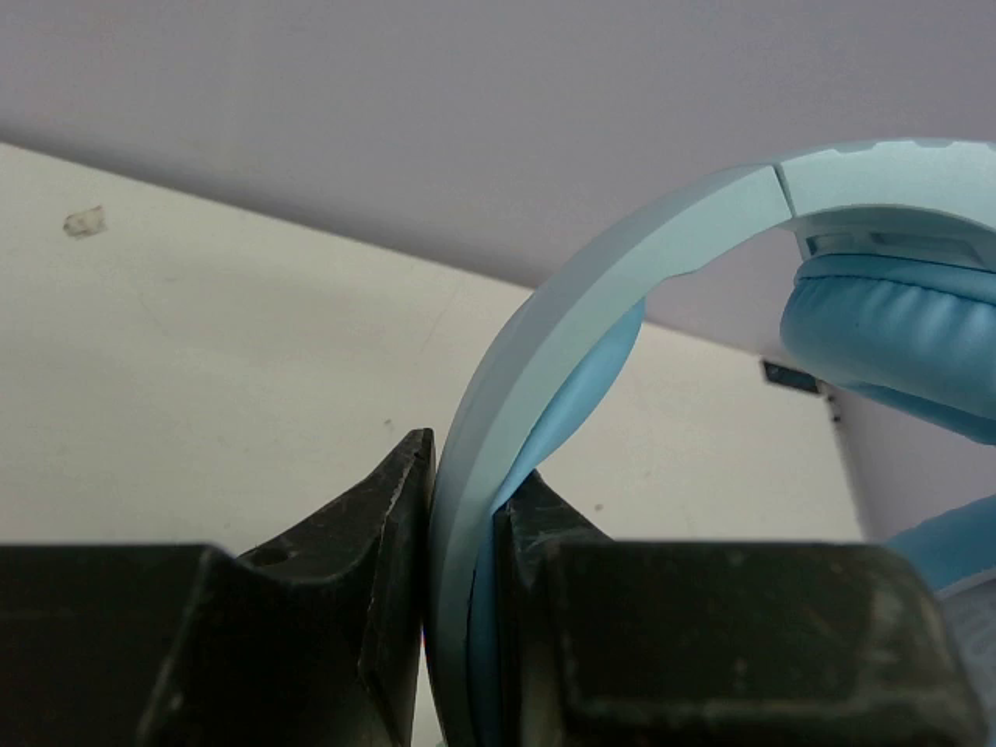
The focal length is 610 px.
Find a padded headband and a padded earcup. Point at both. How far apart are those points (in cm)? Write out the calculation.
Padded headband: pixel (862, 198), depth ≈ 9.9 cm
Padded earcup: pixel (894, 330), depth ≈ 11.6 cm
Difference in the image plane ≈ 2.6 cm
Depth difference = 11.6 - 9.9 = 1.7 cm
Distance = sqrt(difference in the image plane^2 + depth difference^2) = sqrt(2.6^2 + 1.7^2) = 3.1 cm
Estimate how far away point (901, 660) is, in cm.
3.1
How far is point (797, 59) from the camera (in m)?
0.404
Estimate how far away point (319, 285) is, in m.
0.509
